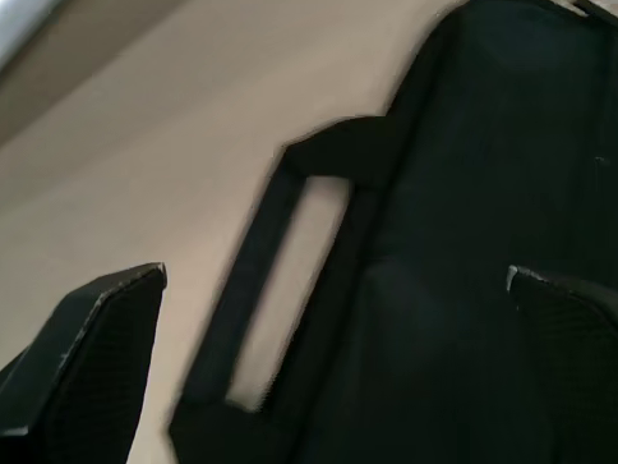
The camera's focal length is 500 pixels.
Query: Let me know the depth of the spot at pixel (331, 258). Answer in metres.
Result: 0.201 metres.
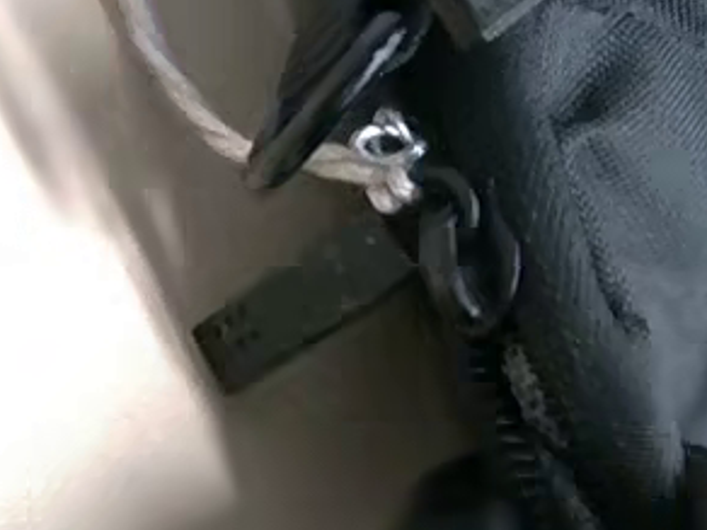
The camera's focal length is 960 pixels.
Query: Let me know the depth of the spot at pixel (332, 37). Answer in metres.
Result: 0.087 metres.
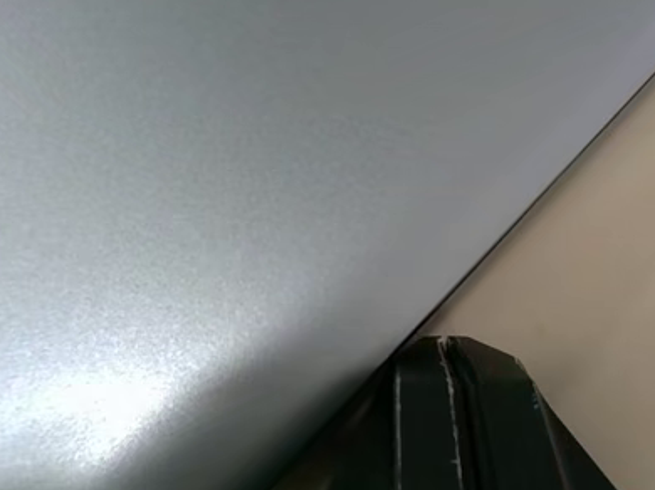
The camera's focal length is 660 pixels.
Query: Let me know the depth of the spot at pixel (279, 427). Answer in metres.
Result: 0.077 metres.
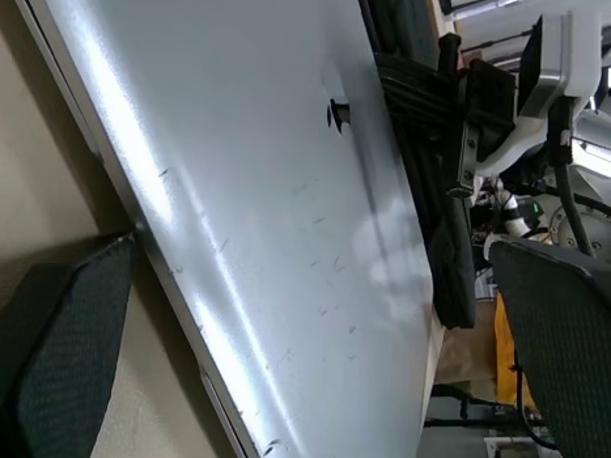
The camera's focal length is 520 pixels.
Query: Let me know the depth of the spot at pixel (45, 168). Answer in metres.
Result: 0.084 metres.
